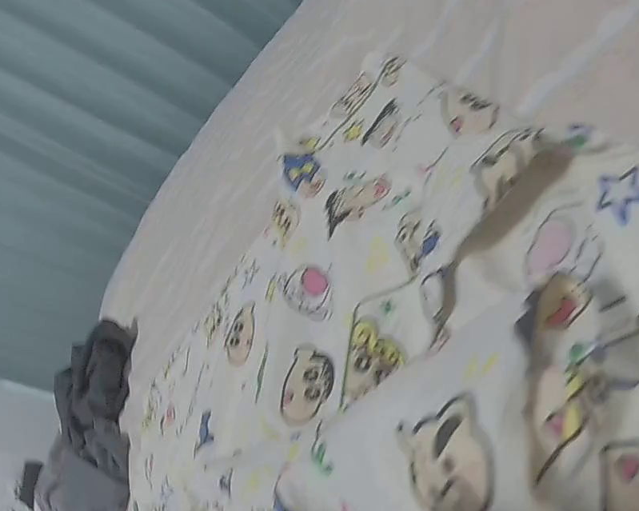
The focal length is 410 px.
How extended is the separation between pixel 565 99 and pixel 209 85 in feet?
5.213

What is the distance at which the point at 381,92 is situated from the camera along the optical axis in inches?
14.14

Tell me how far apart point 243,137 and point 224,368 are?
19.30 inches

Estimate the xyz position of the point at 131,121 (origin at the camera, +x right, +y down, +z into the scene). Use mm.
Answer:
(-738, -525, 1617)

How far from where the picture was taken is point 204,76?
1.553 m

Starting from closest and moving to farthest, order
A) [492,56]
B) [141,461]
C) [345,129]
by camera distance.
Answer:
[492,56] → [345,129] → [141,461]

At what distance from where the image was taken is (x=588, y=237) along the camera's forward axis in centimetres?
14.7

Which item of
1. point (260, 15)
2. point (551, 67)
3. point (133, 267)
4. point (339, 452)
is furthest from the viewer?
point (260, 15)

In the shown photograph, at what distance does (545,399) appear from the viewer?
3.62 inches

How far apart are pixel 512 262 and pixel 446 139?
0.303 ft

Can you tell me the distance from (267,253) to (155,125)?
1.468 metres

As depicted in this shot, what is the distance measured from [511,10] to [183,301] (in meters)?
0.535

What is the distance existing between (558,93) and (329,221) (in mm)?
184

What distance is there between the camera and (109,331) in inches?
32.26

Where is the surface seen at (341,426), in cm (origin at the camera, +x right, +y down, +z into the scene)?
(0.7, 7.1, 16.6)

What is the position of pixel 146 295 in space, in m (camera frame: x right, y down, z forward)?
(-0.371, 0.075, 0.895)

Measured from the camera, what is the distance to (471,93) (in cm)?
25.4

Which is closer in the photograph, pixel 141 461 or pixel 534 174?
pixel 534 174

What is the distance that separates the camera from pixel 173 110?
161.7 cm

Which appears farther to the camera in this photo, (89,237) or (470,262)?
(89,237)

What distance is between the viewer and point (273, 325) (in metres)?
0.311

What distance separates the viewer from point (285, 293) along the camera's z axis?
31.8 centimetres

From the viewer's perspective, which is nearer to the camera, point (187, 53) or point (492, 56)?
point (492, 56)
